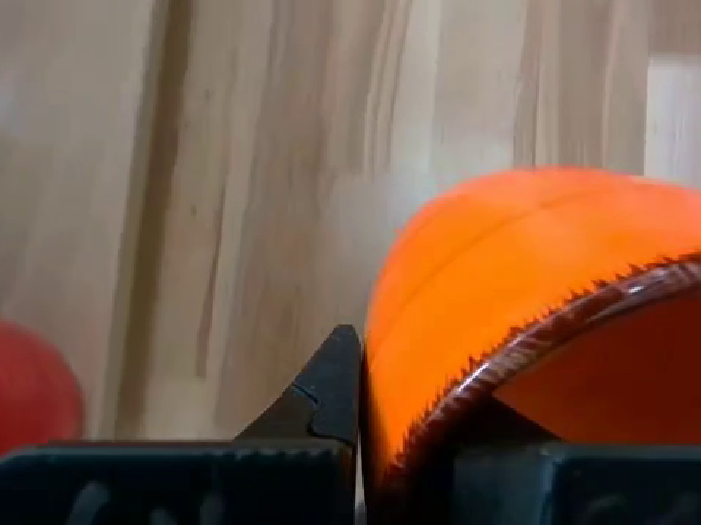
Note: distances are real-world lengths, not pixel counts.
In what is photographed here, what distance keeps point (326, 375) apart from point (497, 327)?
30mm

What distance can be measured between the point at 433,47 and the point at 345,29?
0.133ft

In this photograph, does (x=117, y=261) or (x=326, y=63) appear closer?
(x=117, y=261)

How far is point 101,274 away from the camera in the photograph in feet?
0.537

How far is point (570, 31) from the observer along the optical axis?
21.0 cm

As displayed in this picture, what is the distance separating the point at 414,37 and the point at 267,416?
0.197 m

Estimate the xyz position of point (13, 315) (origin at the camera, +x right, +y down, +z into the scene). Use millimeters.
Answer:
(-120, 19, 163)

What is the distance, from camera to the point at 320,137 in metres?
0.211

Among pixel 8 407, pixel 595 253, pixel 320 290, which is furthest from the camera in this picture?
pixel 320 290

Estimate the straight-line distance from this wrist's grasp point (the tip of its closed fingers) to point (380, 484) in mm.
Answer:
48

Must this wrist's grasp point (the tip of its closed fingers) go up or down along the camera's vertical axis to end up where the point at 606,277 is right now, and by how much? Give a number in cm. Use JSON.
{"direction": "up", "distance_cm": 1.8}

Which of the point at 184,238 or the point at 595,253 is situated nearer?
the point at 595,253

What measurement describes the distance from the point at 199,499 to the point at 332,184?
18.1 cm

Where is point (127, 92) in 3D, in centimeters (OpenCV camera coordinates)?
(-8.2, -6.2, 17.0)

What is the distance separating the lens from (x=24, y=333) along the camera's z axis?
15.7cm

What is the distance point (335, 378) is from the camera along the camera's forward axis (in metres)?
0.077

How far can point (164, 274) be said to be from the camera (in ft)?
0.681

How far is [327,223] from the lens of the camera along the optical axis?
0.206m

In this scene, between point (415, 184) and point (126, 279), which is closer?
point (126, 279)

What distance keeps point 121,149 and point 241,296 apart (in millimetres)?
76

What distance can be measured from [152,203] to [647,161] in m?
0.216

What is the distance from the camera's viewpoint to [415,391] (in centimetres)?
6.5

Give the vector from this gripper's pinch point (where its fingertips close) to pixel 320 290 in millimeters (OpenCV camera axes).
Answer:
(-19, -8, 94)

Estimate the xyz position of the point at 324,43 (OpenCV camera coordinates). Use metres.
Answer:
(-0.012, -0.100, 0.215)

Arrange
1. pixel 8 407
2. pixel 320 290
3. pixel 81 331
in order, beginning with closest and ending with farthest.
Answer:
pixel 8 407, pixel 81 331, pixel 320 290

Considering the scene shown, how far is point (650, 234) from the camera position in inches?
2.46

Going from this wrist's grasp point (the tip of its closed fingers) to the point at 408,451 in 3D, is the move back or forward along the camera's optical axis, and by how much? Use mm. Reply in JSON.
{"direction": "back", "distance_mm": 49}
